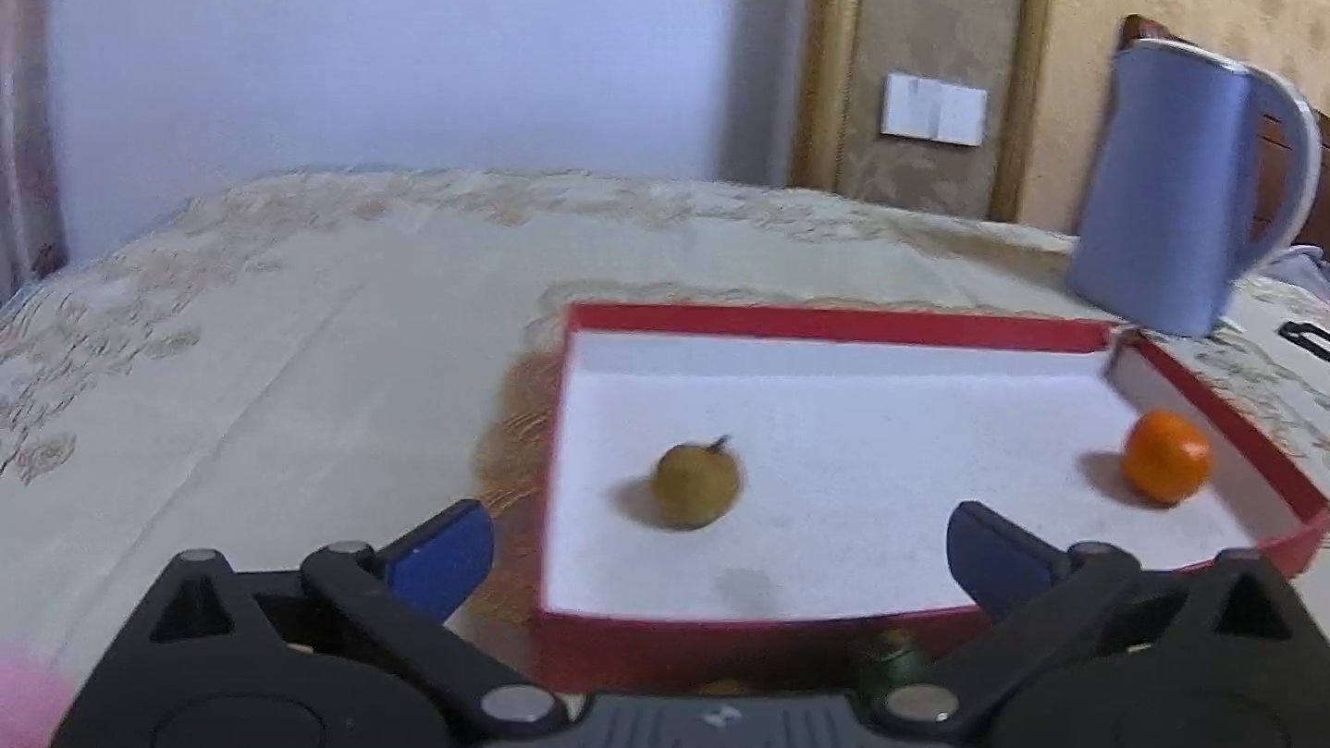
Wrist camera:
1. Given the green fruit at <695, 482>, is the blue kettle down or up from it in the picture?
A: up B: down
A: up
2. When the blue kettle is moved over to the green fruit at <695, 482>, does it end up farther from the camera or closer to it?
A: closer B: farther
A: closer
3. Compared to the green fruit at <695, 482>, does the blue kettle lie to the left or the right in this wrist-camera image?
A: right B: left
A: right
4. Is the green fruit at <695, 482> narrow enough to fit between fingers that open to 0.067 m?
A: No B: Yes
B: Yes
